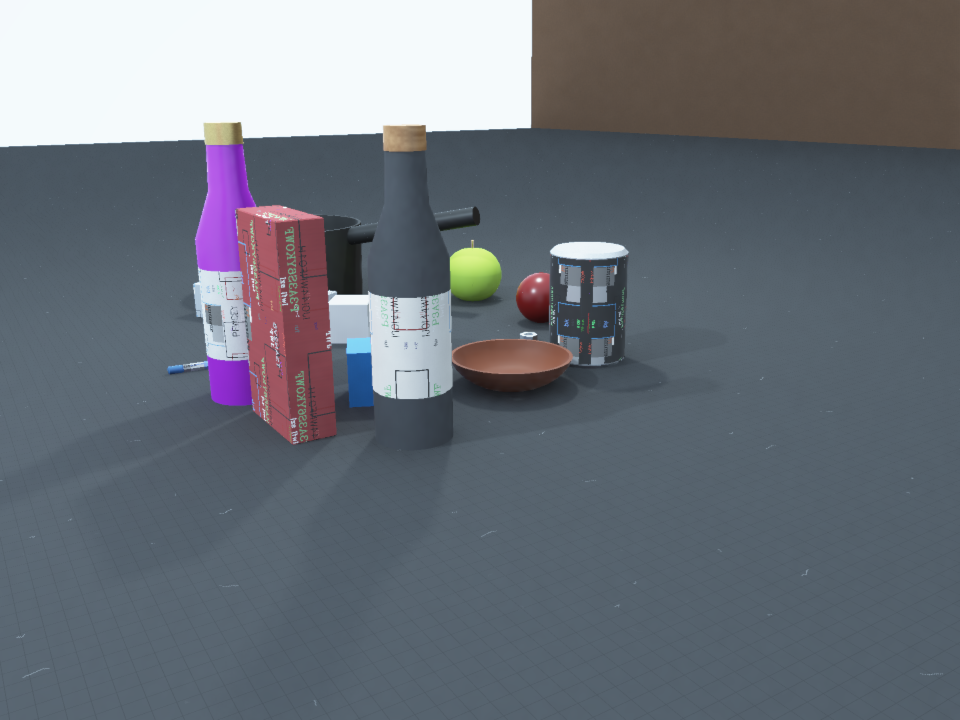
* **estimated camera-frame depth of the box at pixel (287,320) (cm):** 63.7
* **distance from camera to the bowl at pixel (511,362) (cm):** 83.3
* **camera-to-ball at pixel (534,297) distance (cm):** 97.4
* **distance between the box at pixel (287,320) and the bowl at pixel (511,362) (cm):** 26.0
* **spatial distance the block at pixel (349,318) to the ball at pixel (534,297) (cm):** 20.5
